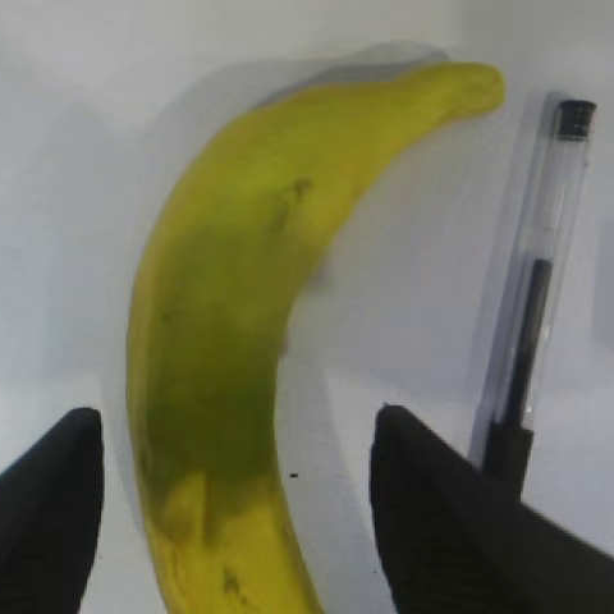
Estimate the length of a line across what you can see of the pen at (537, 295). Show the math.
True size ≈ 1.3 cm
Edges: (505, 289), (555, 299)
Size in pixels = √((555 − 505)² + (299 − 289)²) = 51 px
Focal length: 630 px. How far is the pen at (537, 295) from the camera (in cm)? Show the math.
Distance = focal length × true size / size in pixels = 630 × 1.3 / 51 = 16.1 cm
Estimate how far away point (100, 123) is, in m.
0.152
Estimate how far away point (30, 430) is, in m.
0.159
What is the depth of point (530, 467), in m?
0.171
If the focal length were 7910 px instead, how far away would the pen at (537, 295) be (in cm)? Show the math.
Distance = focal length × true size / size in pixels = 7910 × 1.3 / 51 = 201.6 cm
